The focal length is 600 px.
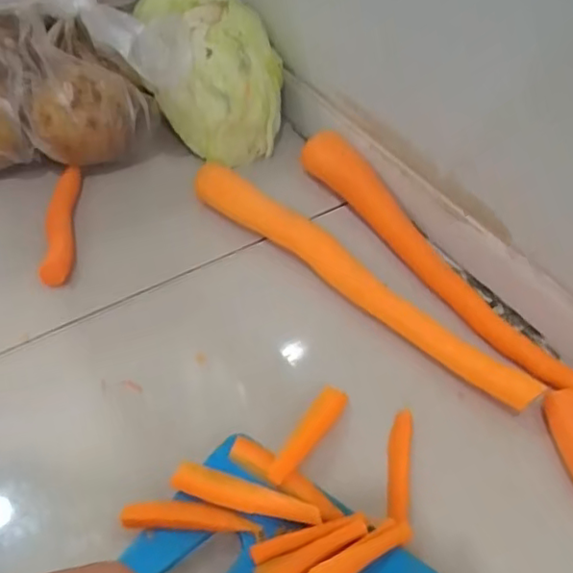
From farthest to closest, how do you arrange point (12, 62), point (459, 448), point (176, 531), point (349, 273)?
point (12, 62) > point (349, 273) > point (459, 448) > point (176, 531)

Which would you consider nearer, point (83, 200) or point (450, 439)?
point (450, 439)

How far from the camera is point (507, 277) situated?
0.28 m

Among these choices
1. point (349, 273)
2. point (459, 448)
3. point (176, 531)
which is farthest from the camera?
point (349, 273)

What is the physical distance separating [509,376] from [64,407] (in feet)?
0.61

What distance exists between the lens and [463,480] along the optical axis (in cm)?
23.3

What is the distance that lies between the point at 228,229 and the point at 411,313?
0.10 m

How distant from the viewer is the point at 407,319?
273 millimetres

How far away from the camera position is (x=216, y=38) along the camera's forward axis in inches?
12.83

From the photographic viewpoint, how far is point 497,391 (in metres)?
0.25

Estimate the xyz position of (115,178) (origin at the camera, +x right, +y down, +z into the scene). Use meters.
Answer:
(-0.099, -0.063, 0.349)

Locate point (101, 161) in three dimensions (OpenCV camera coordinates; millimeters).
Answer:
(-105, -71, 343)

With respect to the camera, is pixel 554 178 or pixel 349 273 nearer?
pixel 554 178

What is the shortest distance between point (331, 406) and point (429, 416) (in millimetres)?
41

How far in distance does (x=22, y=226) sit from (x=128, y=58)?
101 millimetres

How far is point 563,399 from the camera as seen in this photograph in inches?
9.51

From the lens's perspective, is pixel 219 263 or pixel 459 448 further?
pixel 219 263

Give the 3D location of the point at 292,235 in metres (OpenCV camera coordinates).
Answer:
(0.003, -0.026, 0.301)

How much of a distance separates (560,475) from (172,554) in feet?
0.48

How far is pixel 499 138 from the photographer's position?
0.26m

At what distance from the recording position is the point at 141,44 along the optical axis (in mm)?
297

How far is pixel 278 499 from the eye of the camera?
0.690 feet

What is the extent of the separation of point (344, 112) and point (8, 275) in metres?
0.19
